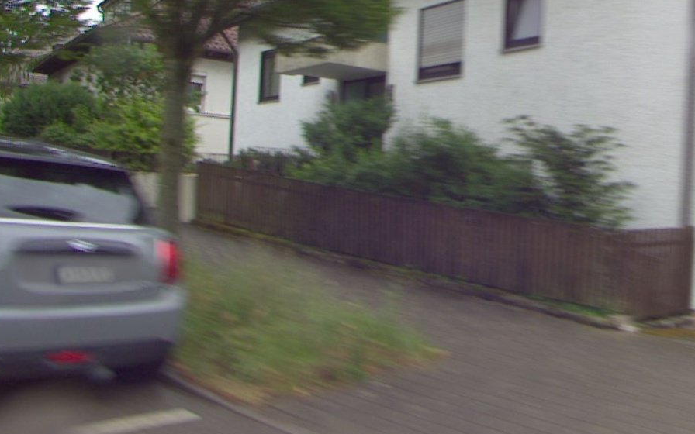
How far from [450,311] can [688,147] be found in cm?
337

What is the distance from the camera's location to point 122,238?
477cm

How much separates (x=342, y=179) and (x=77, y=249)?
23.0ft

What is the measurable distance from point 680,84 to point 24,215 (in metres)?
7.28

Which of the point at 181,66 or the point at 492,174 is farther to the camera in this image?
the point at 492,174

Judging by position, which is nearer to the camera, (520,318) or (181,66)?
(181,66)

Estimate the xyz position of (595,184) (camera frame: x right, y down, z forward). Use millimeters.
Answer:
(3060, -382, 9108)

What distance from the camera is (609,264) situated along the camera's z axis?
805cm

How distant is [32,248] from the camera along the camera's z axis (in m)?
4.52

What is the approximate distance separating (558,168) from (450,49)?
16.1 ft

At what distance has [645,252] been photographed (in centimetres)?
795

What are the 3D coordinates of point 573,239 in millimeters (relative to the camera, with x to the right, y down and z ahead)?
(2496, 239, 8182)

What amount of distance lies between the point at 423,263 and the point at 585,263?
7.28ft

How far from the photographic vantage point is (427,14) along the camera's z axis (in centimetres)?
1381

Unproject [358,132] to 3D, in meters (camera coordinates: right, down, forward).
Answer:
(0.23, -1.38, 13.25)

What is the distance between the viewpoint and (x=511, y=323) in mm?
7897

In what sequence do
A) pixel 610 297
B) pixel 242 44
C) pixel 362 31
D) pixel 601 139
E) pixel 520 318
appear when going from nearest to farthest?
pixel 362 31 → pixel 520 318 → pixel 610 297 → pixel 601 139 → pixel 242 44

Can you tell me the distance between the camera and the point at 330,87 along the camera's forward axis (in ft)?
56.3

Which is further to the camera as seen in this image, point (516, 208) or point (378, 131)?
point (378, 131)

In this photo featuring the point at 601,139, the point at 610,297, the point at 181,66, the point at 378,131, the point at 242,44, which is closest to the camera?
the point at 181,66

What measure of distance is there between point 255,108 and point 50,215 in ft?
54.4

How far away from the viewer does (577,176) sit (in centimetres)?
881

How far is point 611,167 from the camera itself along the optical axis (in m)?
8.27
